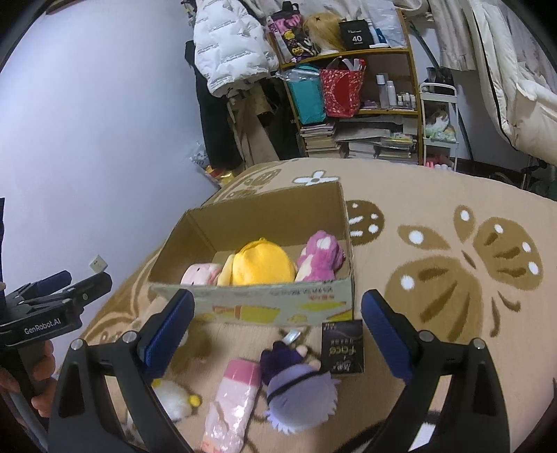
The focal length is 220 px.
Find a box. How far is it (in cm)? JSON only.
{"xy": [285, 216], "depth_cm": 31.1}
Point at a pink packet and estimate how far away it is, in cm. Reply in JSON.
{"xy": [230, 409], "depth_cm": 17.4}
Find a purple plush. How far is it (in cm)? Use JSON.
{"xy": [322, 257], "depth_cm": 24.9}
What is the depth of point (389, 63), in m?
0.786
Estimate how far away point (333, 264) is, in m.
0.259
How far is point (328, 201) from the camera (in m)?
0.282
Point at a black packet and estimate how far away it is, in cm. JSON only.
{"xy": [341, 337], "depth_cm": 20.8}
